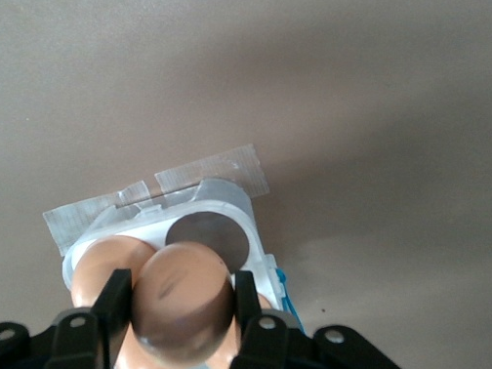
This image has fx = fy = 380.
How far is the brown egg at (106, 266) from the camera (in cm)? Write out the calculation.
Real span: about 4.0 cm
Endpoints: (72, 283), (149, 246)
Span in pixels = sqrt((149 - 72)^2 + (283 - 246)^2) = 85 px
Distance = focal length * real span / span in pixels = 380 * 4.0 / 85 = 17.9 cm
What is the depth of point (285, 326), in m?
0.12
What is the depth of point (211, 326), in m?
0.13
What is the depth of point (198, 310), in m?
0.13
